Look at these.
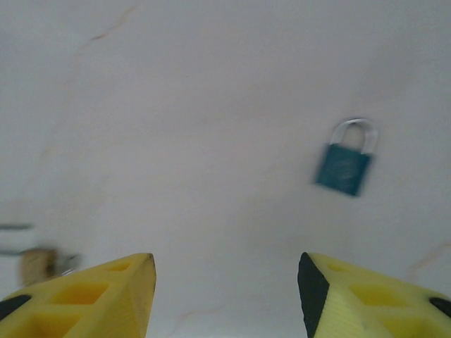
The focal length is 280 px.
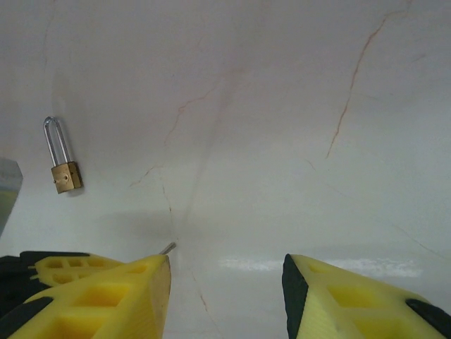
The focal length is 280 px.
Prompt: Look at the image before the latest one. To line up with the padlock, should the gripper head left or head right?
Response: Right

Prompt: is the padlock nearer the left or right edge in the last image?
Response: Left

